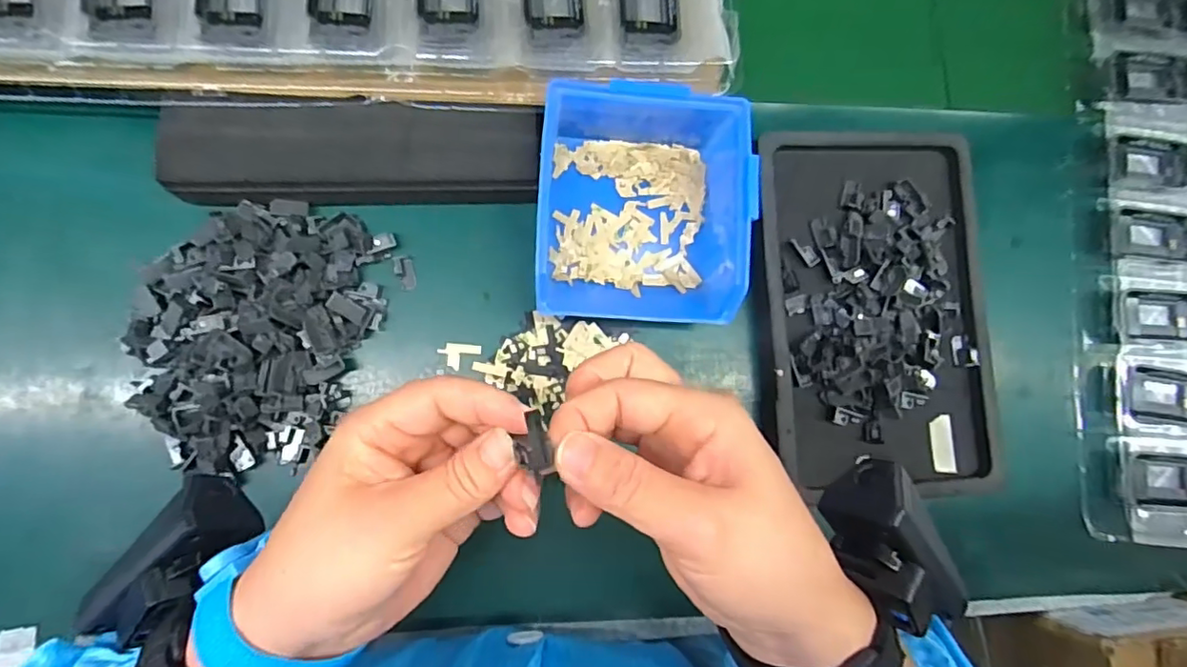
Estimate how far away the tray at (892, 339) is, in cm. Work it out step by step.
Opposite edges: (899, 134), (924, 489)
Actual span: about 23.7 cm
Span in pixels = sqrt((924 - 899)^2 + (489 - 134)^2) = 356 px
Focal length: about 580 px
Distance = focal length * actual span / span in pixels = 580 * 23.7 / 356 = 38.6 cm
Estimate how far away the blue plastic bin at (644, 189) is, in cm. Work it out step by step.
Opposite edges: (646, 81), (646, 321)
Actual span: about 15.0 cm
Span in pixels = 321 - 81 = 240 px
Distance = focal length * actual span / span in pixels = 580 * 15.0 / 240 = 36.2 cm
